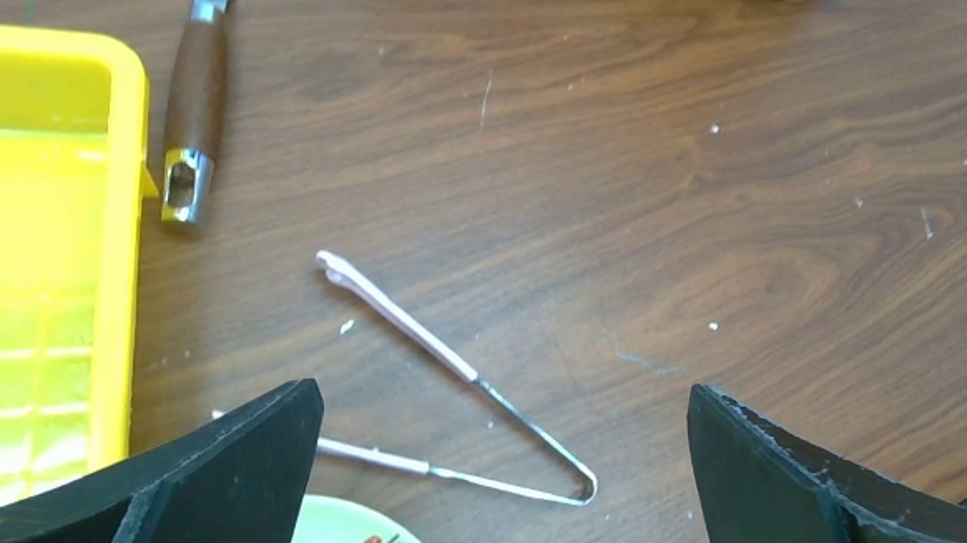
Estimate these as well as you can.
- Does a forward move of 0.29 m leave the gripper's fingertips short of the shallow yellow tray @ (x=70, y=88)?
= Nope.
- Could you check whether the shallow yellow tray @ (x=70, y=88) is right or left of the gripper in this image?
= left
